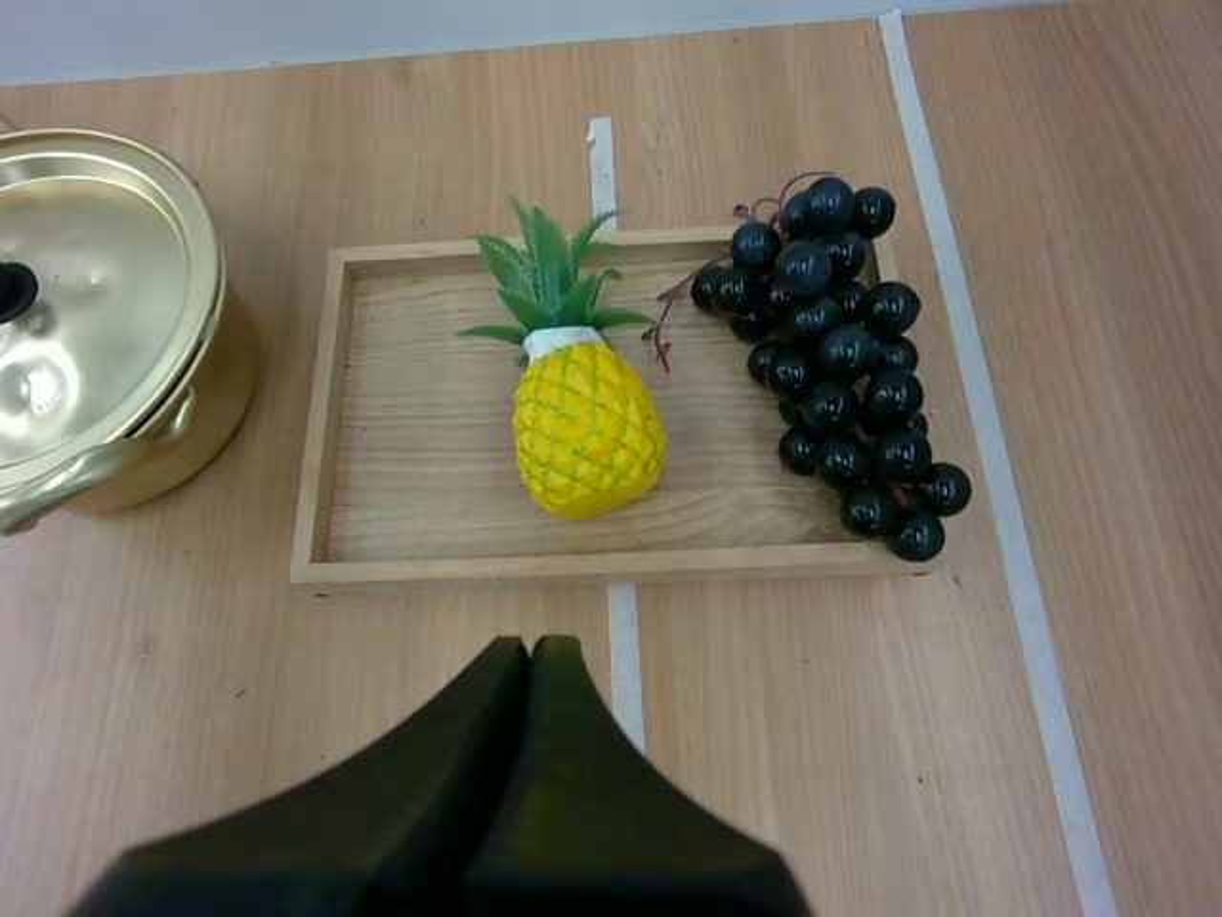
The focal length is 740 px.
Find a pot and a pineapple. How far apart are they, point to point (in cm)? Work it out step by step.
Pot: at (128, 352), depth ≈ 28.1 cm
Pineapple: at (587, 425), depth ≈ 26.6 cm
Offset across the image ≈ 17.9 cm
Depth offset = 28.1 - 26.6 = 1.5 cm
Straight-line distance = sqrt(offset across the image^2 + depth offset^2) = sqrt(17.9^2 + 1.5^2) = 18.0 cm
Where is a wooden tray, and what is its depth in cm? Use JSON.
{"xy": [413, 495], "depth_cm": 32.3}
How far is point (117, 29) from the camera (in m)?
0.400
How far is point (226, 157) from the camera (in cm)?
40.4
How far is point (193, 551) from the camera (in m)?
0.329
